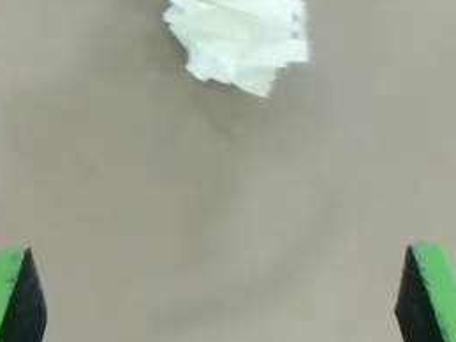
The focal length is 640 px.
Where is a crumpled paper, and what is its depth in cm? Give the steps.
Location: (235, 18)
Opposite edges: (169, 1), (307, 35)
Size in the image = sqrt((307 - 169)**2 + (35 - 1)**2) = 142 px
Real size ~ 6.7 cm
Distance = focal length * real size / size in the image = 640 * 6.7 / 142 = 30.2 cm
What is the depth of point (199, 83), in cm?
31.8
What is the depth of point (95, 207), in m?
0.32
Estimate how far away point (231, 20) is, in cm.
28.9
